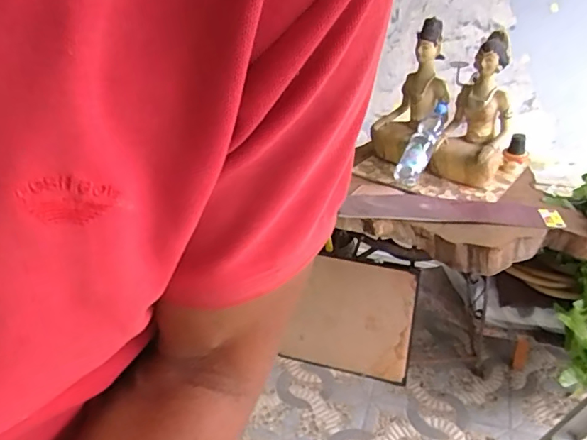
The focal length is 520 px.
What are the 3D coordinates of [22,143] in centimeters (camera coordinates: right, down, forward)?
(-8.7, -2.5, 17.4)

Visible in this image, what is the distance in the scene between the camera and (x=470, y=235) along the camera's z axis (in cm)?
116.0

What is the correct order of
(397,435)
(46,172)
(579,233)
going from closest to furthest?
1. (46,172)
2. (579,233)
3. (397,435)

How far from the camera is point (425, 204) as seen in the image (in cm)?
127.3

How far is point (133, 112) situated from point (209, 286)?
0.099m

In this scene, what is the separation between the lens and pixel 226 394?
316mm

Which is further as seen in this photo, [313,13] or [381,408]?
[381,408]

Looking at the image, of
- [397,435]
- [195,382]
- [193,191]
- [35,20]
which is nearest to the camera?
[35,20]

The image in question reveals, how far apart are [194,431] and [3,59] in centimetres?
22.1

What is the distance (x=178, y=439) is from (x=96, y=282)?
127 mm

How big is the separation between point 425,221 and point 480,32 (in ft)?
5.124

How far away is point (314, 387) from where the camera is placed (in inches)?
60.30

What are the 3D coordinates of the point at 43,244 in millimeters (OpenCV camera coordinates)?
(-91, 9, 196)

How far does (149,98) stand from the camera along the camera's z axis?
0.186 metres

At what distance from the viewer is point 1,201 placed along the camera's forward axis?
0.182 meters

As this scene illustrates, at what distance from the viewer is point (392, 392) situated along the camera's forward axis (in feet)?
4.887

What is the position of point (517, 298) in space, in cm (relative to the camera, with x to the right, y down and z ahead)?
(63.7, 22.3, 142.0)

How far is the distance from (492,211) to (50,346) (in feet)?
3.949

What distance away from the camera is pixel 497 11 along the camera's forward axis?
2.289 metres

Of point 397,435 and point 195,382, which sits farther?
point 397,435

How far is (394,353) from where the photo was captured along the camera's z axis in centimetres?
149.0

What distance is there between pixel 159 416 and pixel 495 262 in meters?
0.980

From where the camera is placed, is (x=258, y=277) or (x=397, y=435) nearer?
(x=258, y=277)
